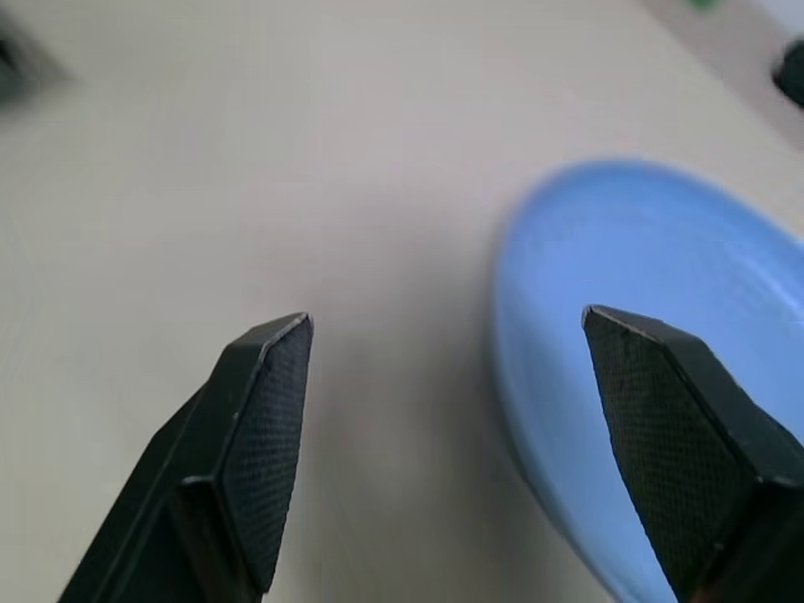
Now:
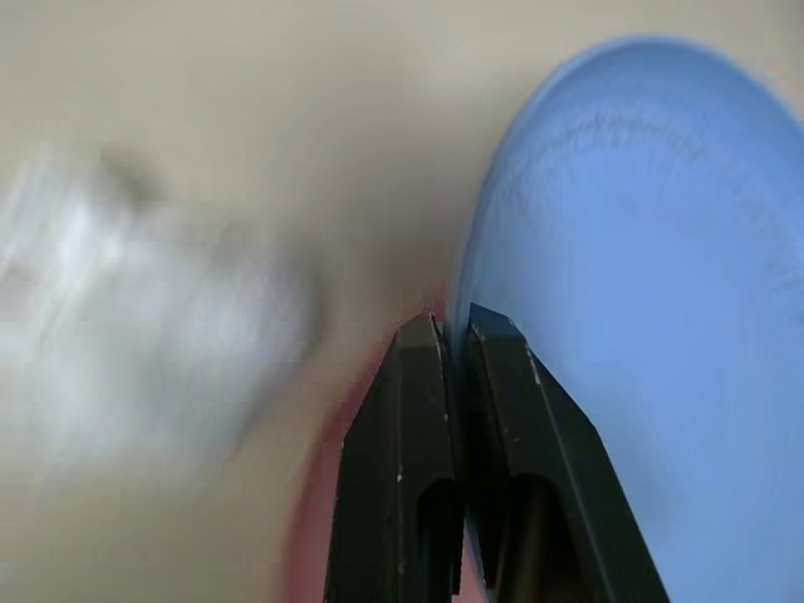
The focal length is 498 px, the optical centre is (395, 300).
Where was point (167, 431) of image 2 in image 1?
out of view
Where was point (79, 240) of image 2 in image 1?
out of view
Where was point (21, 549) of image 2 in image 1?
out of view
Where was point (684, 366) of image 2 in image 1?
out of view
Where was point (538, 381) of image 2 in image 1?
on the gripper
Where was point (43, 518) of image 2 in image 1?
out of view
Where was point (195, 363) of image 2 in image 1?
out of view
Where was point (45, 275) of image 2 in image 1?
out of view
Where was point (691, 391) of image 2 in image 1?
out of view
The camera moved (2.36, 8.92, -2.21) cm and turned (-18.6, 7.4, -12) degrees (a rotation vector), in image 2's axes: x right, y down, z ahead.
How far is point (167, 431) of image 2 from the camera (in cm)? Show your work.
Same point in image 1: out of view, so can't triangulate
Estimated depth ≈ 13.4 cm
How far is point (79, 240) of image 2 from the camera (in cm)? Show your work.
Same point in image 1: out of view, so can't triangulate
Estimated depth ≈ 13.2 cm
